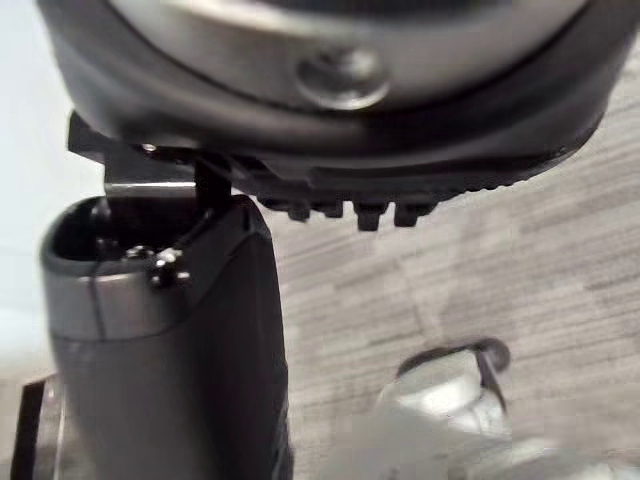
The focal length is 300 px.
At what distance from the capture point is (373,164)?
0.061 m

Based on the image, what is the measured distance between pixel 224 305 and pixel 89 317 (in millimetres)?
22

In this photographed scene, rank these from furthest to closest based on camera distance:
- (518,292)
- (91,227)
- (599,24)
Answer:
(518,292)
(91,227)
(599,24)

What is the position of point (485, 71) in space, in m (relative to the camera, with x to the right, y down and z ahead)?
(0.024, -0.026, 0.046)

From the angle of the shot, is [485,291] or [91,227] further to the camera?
[485,291]

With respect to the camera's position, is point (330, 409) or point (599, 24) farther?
point (330, 409)

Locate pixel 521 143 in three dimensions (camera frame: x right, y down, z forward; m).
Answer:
(0.037, -0.019, 0.057)

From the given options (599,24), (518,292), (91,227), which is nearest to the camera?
(599,24)

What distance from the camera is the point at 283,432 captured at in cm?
9.0

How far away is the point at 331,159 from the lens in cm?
5.9

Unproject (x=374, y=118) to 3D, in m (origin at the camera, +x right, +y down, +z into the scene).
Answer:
(0.008, -0.022, 0.052)

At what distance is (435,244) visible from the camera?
609mm

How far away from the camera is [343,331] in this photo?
63.5cm

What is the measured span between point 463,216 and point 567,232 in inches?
6.65

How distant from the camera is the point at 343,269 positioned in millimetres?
678

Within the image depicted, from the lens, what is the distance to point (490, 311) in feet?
1.750

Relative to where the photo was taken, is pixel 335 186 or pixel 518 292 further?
pixel 518 292

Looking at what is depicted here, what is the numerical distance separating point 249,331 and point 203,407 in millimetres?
17

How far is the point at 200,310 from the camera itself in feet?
0.189

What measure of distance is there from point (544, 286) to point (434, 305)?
18.1 centimetres

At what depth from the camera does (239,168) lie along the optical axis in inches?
2.55

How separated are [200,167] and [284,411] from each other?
73 millimetres

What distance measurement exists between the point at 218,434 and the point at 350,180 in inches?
2.44
